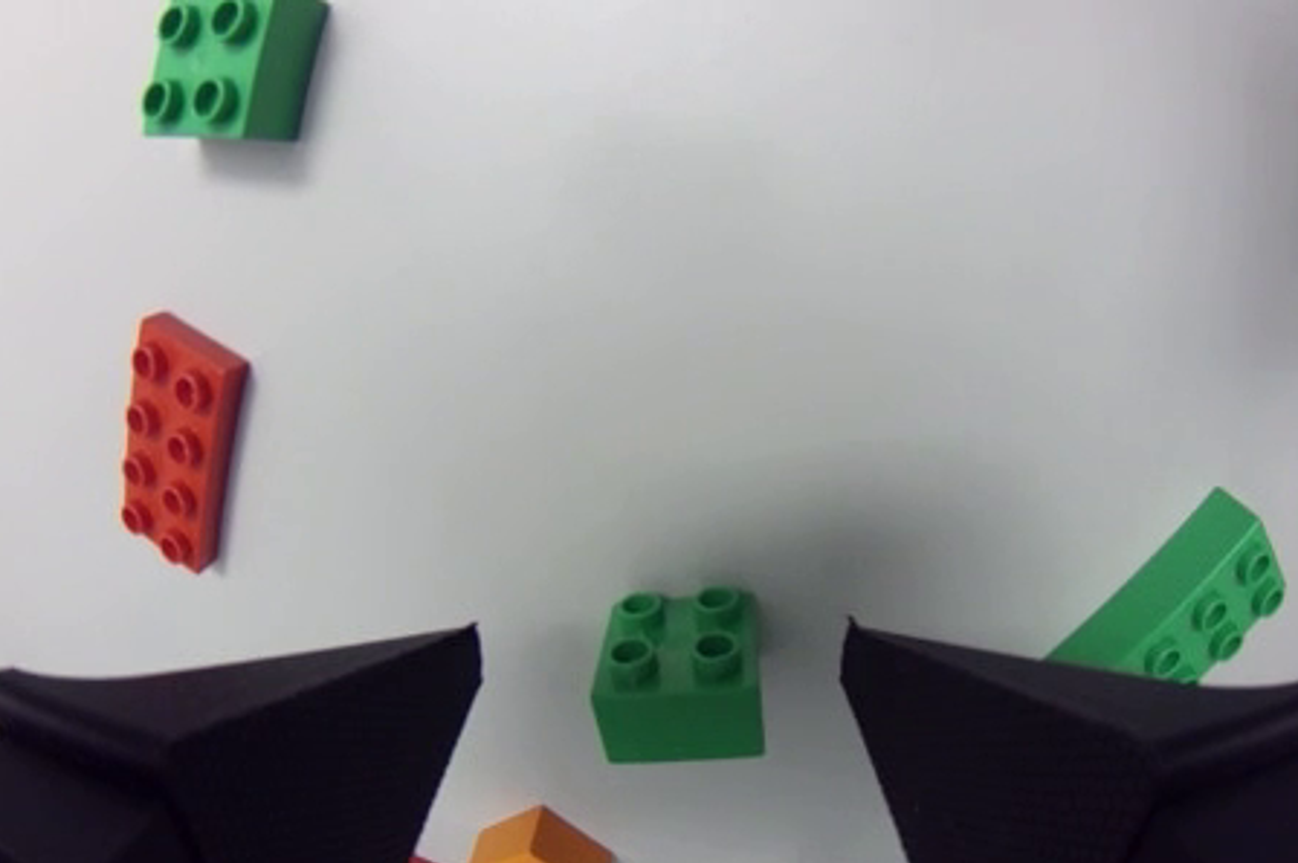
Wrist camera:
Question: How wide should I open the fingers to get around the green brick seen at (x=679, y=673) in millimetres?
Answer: 31 mm

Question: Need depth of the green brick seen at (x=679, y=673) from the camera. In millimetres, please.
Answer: 120 mm

